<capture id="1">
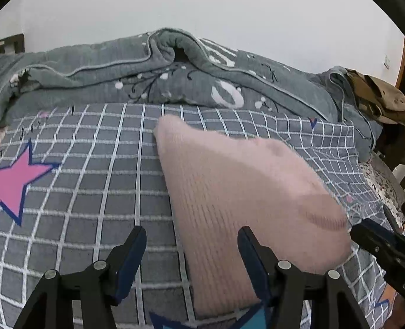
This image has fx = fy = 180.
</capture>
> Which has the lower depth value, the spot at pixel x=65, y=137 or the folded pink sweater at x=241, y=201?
The folded pink sweater at x=241, y=201
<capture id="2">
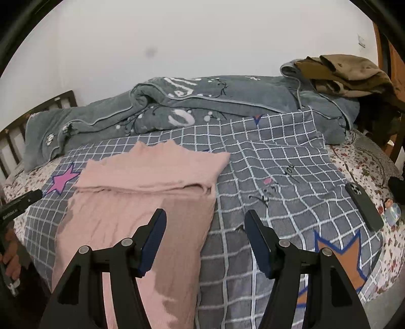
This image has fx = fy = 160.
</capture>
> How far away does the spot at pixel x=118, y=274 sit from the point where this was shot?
1.9 inches
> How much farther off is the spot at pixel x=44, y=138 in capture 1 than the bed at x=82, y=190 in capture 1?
1.8 inches
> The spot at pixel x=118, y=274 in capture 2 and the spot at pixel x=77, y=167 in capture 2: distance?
22.3 inches
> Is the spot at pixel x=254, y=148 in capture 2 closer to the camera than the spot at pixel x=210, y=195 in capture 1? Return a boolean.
False
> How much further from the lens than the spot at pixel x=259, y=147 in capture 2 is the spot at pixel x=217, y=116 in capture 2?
4.0 inches
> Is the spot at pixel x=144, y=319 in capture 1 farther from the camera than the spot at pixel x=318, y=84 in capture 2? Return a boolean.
False
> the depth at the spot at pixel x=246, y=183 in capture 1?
7.3 inches
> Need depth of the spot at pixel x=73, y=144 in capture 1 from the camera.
9.9 inches
